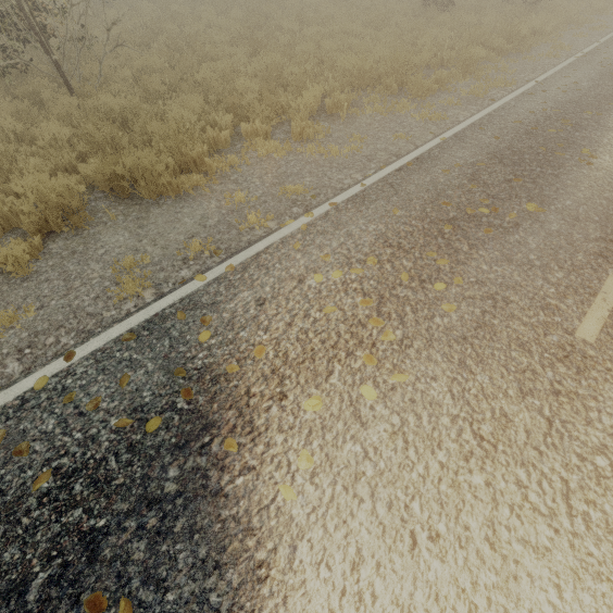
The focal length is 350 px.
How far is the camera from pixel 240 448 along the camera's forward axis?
2800 millimetres

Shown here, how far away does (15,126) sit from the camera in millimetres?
7238

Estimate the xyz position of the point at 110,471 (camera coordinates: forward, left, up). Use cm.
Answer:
(274, 152, -129)

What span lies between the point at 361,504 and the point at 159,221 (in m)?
4.76

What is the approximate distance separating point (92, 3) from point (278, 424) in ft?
62.9

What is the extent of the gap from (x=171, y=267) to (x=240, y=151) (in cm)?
340

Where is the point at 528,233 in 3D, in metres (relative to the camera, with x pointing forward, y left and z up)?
(4.59, -3.00, 0.98)

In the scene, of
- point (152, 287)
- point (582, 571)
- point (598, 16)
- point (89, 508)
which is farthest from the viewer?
point (598, 16)

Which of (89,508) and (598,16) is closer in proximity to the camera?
(89,508)

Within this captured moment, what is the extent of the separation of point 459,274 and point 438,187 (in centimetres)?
209

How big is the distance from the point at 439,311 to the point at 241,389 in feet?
7.26

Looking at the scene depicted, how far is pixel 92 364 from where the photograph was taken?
3.47 metres

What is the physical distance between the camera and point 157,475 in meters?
2.69

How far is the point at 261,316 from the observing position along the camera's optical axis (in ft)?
12.4

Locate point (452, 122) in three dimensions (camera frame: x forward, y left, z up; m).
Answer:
(7.65, -3.23, 4.05)

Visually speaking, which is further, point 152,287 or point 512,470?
point 152,287

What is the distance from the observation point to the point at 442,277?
4.06 metres

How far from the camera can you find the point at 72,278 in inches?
180

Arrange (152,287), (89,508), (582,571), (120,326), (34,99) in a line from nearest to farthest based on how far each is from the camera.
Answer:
1. (582,571)
2. (89,508)
3. (120,326)
4. (152,287)
5. (34,99)

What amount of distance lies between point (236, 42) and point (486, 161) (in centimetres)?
1037

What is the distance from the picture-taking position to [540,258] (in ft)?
13.9

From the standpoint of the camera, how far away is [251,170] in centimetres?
640

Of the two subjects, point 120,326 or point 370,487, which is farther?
point 120,326
